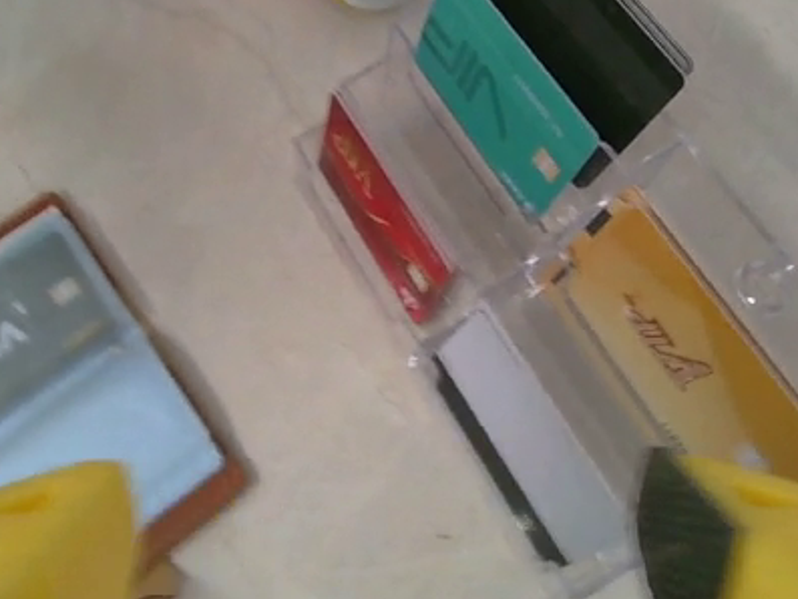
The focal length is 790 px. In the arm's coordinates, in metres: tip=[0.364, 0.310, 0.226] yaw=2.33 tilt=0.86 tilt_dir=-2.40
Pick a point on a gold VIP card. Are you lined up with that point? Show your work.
Gold VIP card: pixel (702, 376)
Going straight down, the gripper lands at: (381, 526)
Gap right in the picture ≈ 0.092 m
Gap up in the picture ≈ 0.038 m
Picture right, in the arm's axes = (cos(yaw), sin(yaw)) = (cos(2.33), sin(2.33)) = (-0.688, 0.725)
Picture up, in the arm's axes = (-sin(yaw), cos(yaw)) = (-0.725, -0.688)
Move = gap right × picture right + gap up × picture up = 0.092 × (-0.688, 0.725) + 0.038 × (-0.725, -0.688) = (-0.091, 0.041) m
Target = tip + move = (0.364, 0.310) + (-0.091, 0.041) = (0.273, 0.351) m
Length of the move = √((-0.091)² + 0.041²) = 0.100 m
Lined up (within 0.02 m)? 0.100 ≥ 0.02, so no
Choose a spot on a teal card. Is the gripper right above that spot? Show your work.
Teal card: pixel (505, 101)
Going straight down, the gripper lands at: (381, 526)
Gap right in the picture ≈ 0.044 m
Gap up in the picture ≈ 0.136 m
Picture right, in the arm's axes = (cos(yaw), sin(yaw)) = (cos(2.33), sin(2.33)) = (-0.688, 0.725)
Picture up, in the arm's axes = (-sin(yaw), cos(yaw)) = (-0.725, -0.688)
Move = gap right × picture right + gap up × picture up = 0.044 × (-0.688, 0.725) + 0.136 × (-0.725, -0.688) = (-0.129, -0.062) m
Target = tip + move = (0.364, 0.310) + (-0.129, -0.062) = (0.235, 0.248) m
Length of the move = √((-0.129)² + (-0.062)²) = 0.143 m
Lined up (within 0.02 m)? 0.143 ≥ 0.02, so no
